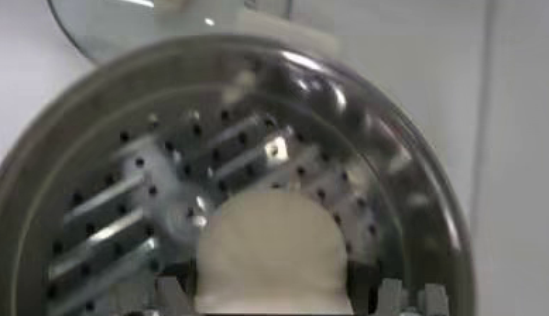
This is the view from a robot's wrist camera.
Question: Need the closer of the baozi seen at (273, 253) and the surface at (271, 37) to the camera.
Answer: baozi seen at (273, 253)

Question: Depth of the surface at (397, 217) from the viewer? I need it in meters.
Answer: 0.342

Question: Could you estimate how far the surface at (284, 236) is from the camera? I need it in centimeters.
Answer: 23.3

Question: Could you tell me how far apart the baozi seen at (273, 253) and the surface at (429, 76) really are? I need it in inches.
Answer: 17.1

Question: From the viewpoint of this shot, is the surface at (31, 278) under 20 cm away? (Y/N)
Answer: N

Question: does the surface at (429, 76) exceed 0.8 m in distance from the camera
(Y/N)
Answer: N

